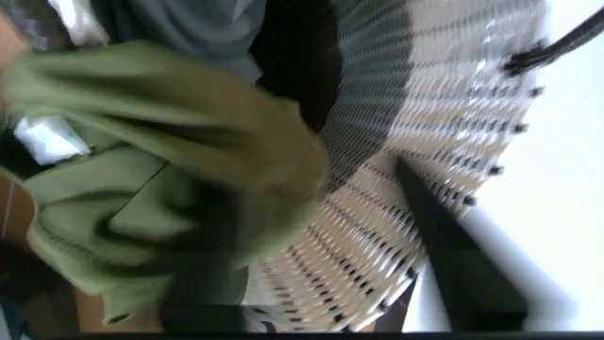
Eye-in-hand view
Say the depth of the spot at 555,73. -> Roughly 574 millimetres.
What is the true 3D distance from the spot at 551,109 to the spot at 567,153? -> Roughly 92 millimetres.
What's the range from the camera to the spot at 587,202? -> Roughly 513 millimetres.
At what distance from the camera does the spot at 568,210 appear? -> Roughly 533 millimetres.
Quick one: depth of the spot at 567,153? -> Roughly 548 millimetres.
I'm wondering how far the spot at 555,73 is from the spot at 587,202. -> Roughly 248 millimetres.
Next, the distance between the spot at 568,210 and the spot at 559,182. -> Roughly 51 millimetres.
